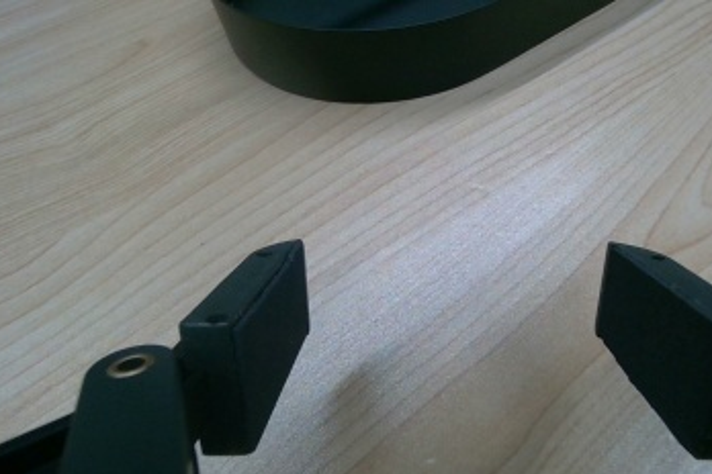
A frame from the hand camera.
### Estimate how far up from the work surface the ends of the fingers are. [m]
0.018 m

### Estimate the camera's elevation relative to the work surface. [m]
0.118 m

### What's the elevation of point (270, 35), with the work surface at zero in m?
0.025 m

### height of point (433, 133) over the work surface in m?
0.000 m

